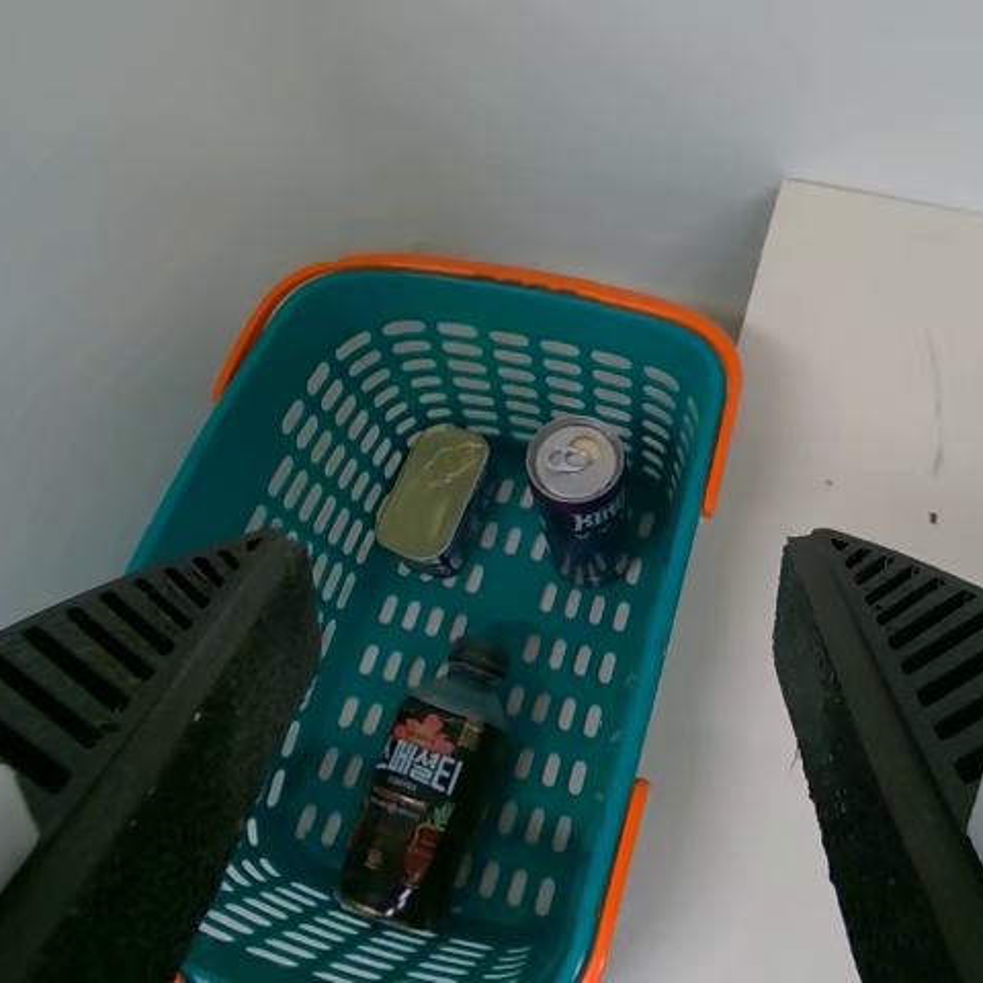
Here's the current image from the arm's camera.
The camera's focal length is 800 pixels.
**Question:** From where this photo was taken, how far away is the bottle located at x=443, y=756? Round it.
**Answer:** Close to 47 cm.

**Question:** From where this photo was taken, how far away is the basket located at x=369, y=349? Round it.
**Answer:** Close to 52 cm.

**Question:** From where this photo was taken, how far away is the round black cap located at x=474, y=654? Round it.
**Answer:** Close to 51 cm.

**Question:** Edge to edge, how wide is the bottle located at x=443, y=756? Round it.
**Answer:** Just about 7 cm.

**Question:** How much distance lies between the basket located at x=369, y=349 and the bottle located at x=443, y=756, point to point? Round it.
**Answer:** roughly 26 cm

